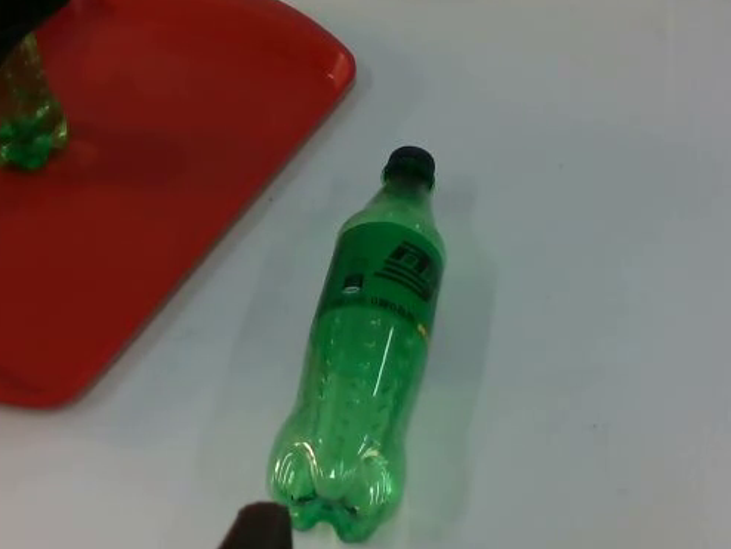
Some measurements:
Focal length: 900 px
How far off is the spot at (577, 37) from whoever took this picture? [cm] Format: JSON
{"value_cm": 69.0}
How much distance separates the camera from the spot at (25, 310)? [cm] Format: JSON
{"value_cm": 51.3}
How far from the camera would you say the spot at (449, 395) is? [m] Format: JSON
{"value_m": 0.473}
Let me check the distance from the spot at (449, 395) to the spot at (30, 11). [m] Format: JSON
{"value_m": 0.308}
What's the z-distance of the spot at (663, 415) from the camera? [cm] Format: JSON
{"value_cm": 46.3}
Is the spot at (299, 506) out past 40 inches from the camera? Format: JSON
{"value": false}
